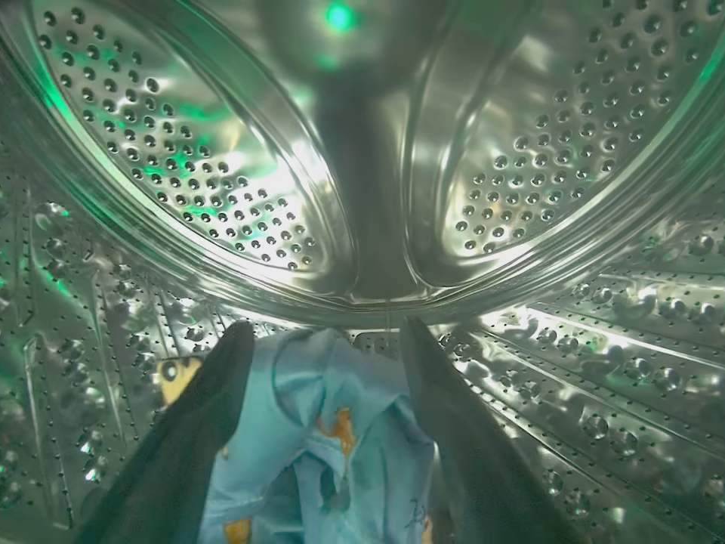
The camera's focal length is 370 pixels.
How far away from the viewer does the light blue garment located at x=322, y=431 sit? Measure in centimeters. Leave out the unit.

12.3

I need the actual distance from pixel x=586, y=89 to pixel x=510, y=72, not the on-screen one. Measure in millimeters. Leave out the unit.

49

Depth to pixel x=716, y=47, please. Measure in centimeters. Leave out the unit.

20.4

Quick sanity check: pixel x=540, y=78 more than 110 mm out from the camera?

yep

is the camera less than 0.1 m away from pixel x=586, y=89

nope

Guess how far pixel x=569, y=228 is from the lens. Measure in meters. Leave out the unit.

0.289

